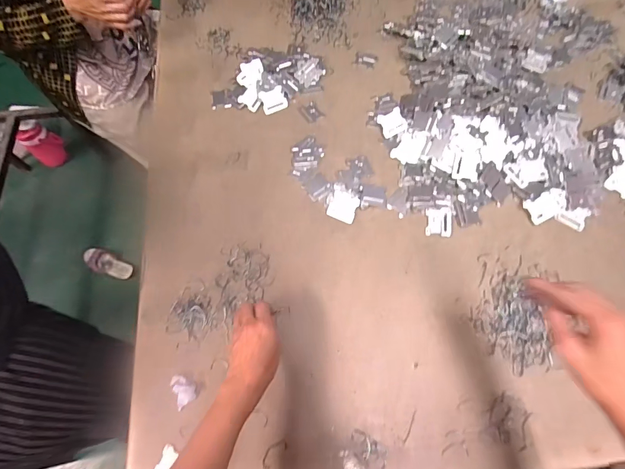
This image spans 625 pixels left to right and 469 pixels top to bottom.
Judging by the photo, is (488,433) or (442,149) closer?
(488,433)

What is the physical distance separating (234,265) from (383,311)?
0.866 feet

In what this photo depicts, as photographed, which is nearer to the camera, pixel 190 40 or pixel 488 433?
pixel 488 433

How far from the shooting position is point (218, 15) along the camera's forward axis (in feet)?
3.020

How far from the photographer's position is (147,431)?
519 mm

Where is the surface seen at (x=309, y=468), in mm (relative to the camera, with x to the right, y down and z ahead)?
(-5, 325, 511)

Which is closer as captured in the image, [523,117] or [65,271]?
[523,117]

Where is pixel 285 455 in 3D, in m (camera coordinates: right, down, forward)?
(-0.038, 0.310, 0.518)

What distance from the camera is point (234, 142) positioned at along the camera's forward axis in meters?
0.749

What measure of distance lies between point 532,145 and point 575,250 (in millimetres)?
213

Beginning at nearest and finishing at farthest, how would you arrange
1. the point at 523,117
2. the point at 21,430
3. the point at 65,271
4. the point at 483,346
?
the point at 21,430, the point at 483,346, the point at 523,117, the point at 65,271

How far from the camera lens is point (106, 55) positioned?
951mm

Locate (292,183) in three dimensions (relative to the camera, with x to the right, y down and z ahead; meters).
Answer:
(-0.039, -0.097, 0.707)

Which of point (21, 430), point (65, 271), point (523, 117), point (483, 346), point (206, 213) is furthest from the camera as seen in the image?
point (65, 271)

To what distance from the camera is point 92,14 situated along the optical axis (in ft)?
2.528

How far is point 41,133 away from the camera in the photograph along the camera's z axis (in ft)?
5.240

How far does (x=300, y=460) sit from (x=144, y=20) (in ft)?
3.555

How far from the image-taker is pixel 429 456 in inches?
20.29

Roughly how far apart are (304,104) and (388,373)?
55.5 centimetres

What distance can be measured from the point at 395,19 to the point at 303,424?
909 millimetres

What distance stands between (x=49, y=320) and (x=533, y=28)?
3.768 ft

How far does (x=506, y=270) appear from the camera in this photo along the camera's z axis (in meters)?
0.631

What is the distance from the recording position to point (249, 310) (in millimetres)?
515
